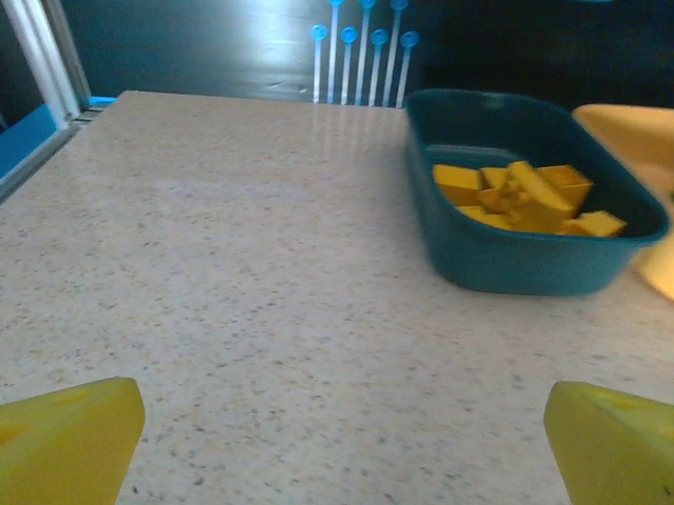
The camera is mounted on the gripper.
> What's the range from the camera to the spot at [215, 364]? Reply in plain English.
The spot at [215, 364] lies at roughly 241 mm from the camera.
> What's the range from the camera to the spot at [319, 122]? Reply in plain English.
The spot at [319, 122] lies at roughly 496 mm from the camera.
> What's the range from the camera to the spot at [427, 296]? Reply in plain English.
The spot at [427, 296] lies at roughly 293 mm from the camera.
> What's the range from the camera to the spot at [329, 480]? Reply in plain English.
The spot at [329, 480] lies at roughly 197 mm from the camera.
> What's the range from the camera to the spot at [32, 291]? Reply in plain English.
The spot at [32, 291] lies at roughly 271 mm from the camera.
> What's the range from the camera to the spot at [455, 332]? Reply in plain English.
The spot at [455, 332] lies at roughly 270 mm from the camera.
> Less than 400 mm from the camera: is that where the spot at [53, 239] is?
Yep.
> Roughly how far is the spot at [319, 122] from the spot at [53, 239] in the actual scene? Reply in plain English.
Between the spot at [319, 122] and the spot at [53, 239], the distance is 308 mm.
